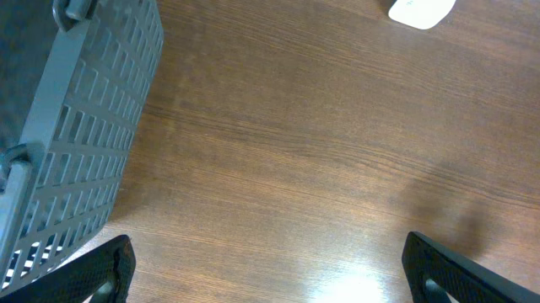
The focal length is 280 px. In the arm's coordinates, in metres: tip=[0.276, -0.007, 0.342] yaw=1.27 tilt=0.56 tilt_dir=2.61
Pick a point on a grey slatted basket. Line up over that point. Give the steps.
Grey slatted basket: pixel (59, 196)
Where the gripper would land: (240, 191)
Offset right in the image ~ -0.163 m
Offset up in the image ~ 0.006 m
Image right, in the arm's axes = (cos(yaw), sin(yaw)) = (cos(1.27), sin(1.27)) = (0.296, 0.955)
Image up, in the arm's axes = (-sin(yaw), cos(yaw)) = (-0.955, 0.296)
Move = offset right * image right + offset up * image up = -0.163 * (0.296, 0.955) + 0.006 * (-0.955, 0.296) = (-0.054, -0.154) m
New position = tip + move = (0.276, -0.007) + (-0.054, -0.154) = (0.222, -0.161) m
Distance to move = sqrt((-0.054)**2 + (-0.154)**2) = 0.163 m
Lined up already (within 0.02 m)? 0.163 >= 0.02, so no
